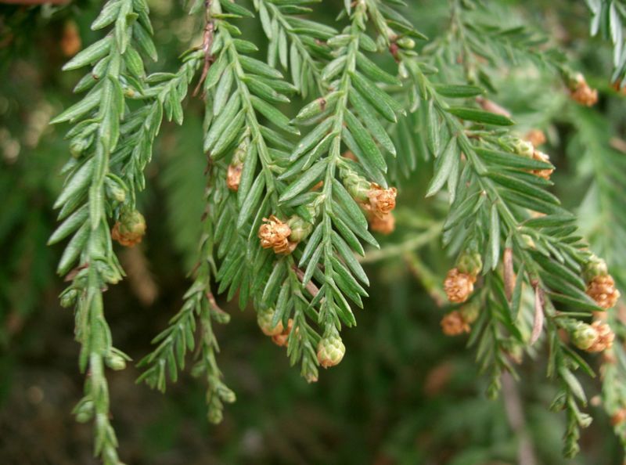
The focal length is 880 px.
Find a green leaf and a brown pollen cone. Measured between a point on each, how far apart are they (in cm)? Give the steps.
Green leaf: at (480, 116), depth ≈ 16.9 cm
Brown pollen cone: at (275, 235), depth ≈ 15.0 cm
Gap in the image plane ≈ 4.5 cm
Depth gap = 16.9 - 15.0 = 1.9 cm
Straight-line distance = √(gap in the image plane² + depth gap²) = √(4.5² + 1.9²) = 4.9 cm
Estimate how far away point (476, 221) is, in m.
0.17
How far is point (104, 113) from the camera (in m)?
0.15
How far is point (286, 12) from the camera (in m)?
0.18
